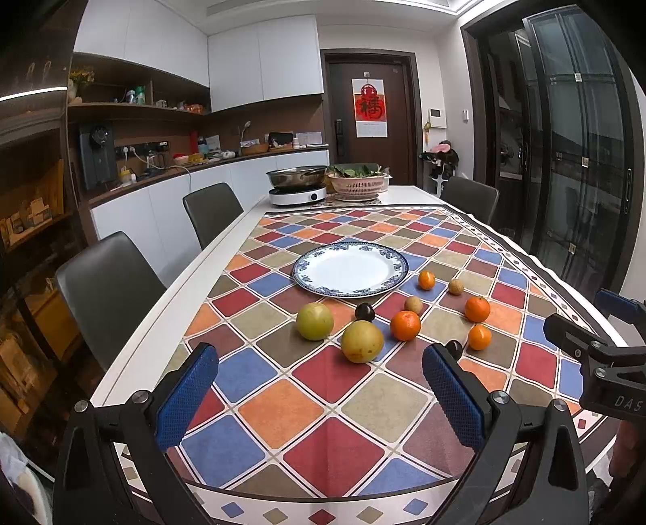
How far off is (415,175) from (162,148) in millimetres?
2366

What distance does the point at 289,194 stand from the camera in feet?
3.07

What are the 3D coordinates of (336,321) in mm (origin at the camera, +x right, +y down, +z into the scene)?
(23, 66, 347)

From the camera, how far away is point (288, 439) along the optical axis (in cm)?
19.6

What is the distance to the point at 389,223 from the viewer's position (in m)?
0.71

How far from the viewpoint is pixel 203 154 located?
1986mm

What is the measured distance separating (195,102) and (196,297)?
233.2cm

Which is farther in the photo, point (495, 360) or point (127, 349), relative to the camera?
point (127, 349)

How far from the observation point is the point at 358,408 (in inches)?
8.74

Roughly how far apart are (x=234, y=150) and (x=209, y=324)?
228.2 cm

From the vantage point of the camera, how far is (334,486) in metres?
0.15

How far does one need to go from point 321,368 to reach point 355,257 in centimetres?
28.9

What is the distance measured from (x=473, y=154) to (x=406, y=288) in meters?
1.98

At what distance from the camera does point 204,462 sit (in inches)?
6.56

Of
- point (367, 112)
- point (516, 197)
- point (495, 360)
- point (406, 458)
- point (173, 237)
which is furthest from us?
point (367, 112)

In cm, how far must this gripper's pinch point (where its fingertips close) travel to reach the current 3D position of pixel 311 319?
17.1

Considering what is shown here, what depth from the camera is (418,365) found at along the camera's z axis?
26.0 centimetres

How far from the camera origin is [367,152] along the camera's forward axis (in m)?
2.32

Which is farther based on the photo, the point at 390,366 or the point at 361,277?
the point at 361,277

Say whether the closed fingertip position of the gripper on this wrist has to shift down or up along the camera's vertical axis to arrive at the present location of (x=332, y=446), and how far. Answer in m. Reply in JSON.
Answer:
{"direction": "down", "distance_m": 0.121}

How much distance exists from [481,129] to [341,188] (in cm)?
158.3

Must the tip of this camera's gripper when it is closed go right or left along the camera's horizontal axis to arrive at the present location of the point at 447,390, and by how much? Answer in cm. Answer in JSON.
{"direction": "right", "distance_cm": 4.9}

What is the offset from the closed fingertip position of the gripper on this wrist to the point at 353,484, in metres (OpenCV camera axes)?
(0.028, 0.139, 0.020)

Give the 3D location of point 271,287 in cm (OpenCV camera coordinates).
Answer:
(-8.9, 2.3, 44.2)

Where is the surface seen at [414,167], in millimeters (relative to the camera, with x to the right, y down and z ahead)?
(983, -1110, 2282)

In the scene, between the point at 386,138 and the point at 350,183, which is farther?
the point at 386,138

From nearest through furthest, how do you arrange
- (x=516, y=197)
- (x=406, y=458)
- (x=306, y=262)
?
(x=406, y=458), (x=306, y=262), (x=516, y=197)
